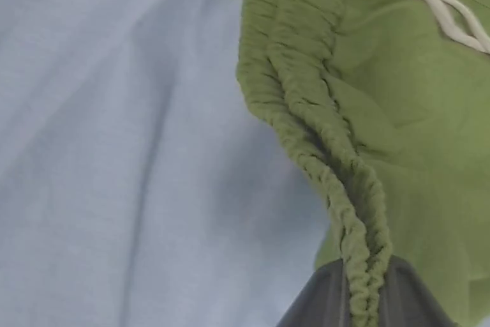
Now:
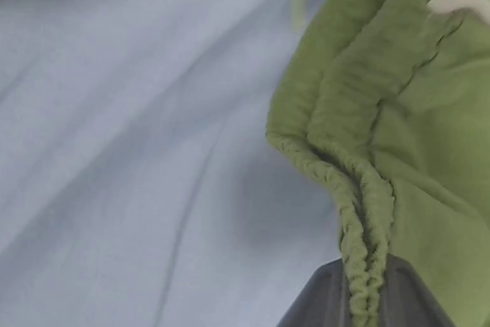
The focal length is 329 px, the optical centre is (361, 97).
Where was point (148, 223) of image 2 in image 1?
[110, 173]
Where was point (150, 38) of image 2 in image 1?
[106, 6]
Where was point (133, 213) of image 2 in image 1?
[96, 164]
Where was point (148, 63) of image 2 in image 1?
[105, 27]
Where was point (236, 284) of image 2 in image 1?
[196, 230]
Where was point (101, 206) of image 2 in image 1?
[67, 159]
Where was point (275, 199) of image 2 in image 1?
[224, 142]
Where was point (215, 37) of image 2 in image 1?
[161, 1]
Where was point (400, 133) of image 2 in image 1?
[326, 67]
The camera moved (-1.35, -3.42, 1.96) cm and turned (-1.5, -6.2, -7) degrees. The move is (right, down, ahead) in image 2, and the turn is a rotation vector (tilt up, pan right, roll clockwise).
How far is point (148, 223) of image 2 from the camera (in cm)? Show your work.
In image 1: (110, 173)
Lens distortion: too large to triangulate
Depth by eye: about 11.4 cm
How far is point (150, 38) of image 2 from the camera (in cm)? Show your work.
In image 1: (106, 6)
Lens distortion: too large to triangulate
Depth by eye: about 11.1 cm
